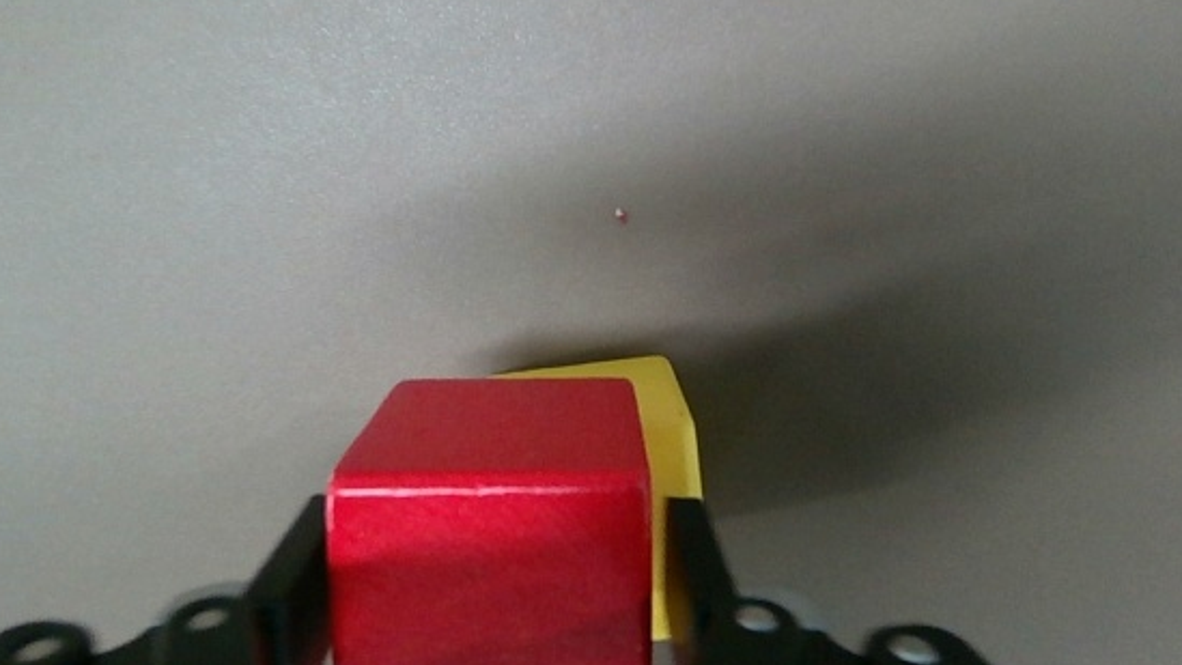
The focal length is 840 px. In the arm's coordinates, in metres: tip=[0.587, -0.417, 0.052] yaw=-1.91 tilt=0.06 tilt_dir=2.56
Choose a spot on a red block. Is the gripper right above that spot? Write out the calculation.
Red block: at (491, 571)
Where the gripper would land: (505, 537)
Gap right in the image ≈ 0.002 m
Gap up in the image ≈ 0.013 m, ignoring height (the point only appears below the landing spot because of the viewpoint)
Image right, in the arm's axes = (cos(yaw), sin(yaw)) = (cos(-1.91), sin(-1.91)) = (-0.333, -0.943)
Image up, in the arm's axes = (-sin(yaw), cos(yaw)) = (0.943, -0.333)
Move = gap right × image right + gap up × image up = 0.002 × (-0.333, -0.943) + 0.013 × (0.943, -0.333) = (0.012, -0.006) m
Goal = tip + move = (0.587, -0.417) + (0.012, -0.006) = (0.599, -0.423) m
Length of the move = √(0.012² + (-0.006)²) = 0.013 m
Lined up (within 0.02 m)? 0.013 < 0.02, so yes
